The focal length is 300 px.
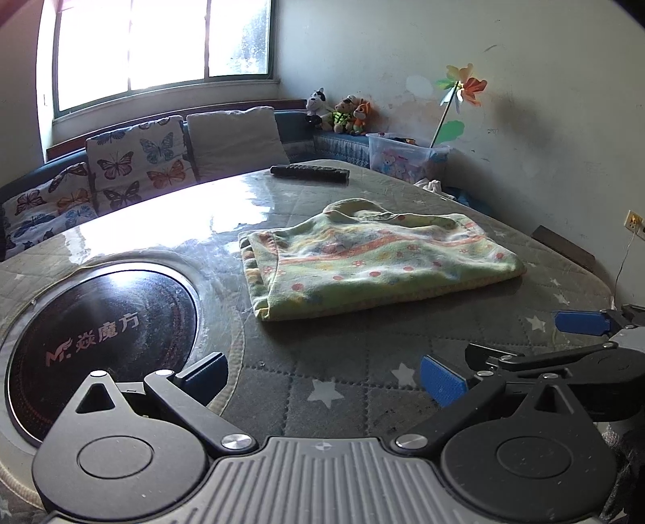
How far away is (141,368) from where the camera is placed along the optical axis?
19.5 cm

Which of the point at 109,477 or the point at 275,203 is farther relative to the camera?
the point at 275,203

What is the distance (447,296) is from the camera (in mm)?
283

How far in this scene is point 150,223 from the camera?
408mm

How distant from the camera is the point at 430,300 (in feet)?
0.910

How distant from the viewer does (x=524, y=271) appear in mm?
308

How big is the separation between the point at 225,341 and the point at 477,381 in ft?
0.610

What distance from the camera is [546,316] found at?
26.2 centimetres

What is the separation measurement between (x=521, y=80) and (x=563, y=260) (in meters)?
1.285

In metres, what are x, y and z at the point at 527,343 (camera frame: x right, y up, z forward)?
(0.189, -0.056, 0.230)

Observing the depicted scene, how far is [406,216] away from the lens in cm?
38.5

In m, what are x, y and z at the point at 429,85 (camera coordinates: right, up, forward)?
(0.612, 1.164, 1.402)

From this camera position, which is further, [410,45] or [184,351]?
[410,45]

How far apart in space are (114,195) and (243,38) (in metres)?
2.024

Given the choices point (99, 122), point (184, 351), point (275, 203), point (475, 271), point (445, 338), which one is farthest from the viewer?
point (99, 122)

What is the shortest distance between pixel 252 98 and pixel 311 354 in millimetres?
2843

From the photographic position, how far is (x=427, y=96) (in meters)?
1.453
